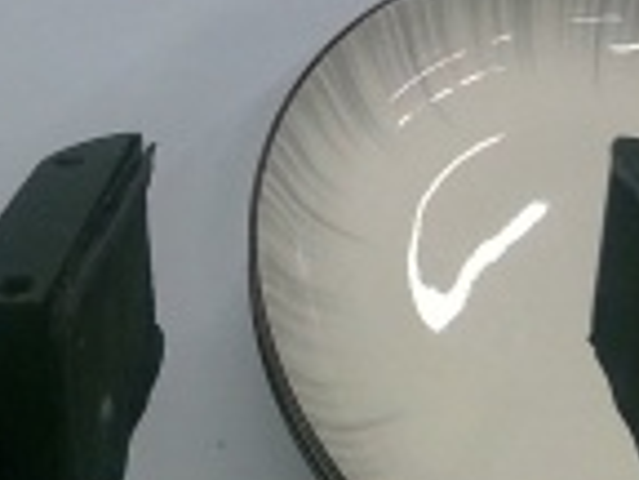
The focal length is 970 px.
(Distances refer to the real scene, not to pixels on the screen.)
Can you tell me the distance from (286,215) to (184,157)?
0.188 ft

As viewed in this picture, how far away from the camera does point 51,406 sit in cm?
7.8

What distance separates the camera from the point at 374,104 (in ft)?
0.792

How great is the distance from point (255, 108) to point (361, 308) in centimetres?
7.7

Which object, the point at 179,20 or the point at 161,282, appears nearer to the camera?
the point at 161,282

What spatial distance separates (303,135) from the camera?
0.225m

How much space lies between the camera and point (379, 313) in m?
0.223

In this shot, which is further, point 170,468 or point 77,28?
point 77,28

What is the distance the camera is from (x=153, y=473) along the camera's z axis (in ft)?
0.704

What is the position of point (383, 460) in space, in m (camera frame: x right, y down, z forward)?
(0.013, 0.045, 0.200)

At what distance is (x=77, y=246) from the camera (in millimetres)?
86

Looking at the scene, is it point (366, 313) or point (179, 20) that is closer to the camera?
point (366, 313)

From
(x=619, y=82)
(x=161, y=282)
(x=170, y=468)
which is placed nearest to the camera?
(x=170, y=468)

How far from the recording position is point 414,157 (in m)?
0.245

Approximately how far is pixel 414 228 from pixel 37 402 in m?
0.166

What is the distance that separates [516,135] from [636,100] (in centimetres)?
3.6

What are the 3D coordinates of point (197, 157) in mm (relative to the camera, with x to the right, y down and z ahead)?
(-33, -22, 261)

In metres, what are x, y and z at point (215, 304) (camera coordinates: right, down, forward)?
(-0.026, 0.016, 0.238)

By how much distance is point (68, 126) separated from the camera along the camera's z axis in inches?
10.39

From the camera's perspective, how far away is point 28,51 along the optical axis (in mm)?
277

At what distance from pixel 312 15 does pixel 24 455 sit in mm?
230

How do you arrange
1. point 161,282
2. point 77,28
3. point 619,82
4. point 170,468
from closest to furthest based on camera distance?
point 170,468 < point 161,282 < point 619,82 < point 77,28

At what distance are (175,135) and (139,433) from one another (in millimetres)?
86
